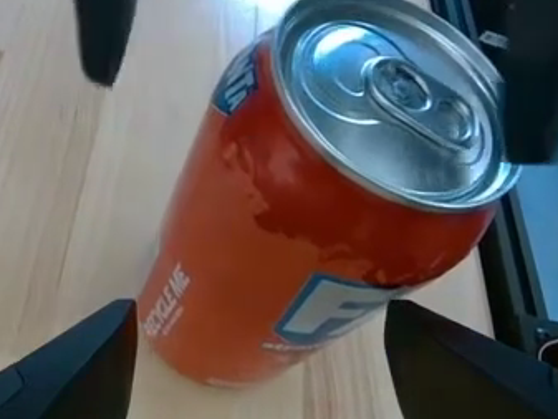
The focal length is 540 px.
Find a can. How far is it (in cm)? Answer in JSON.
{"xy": [346, 174], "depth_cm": 9.3}
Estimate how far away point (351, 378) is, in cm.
20.9
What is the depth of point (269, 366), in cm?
15.7
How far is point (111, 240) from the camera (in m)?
0.21
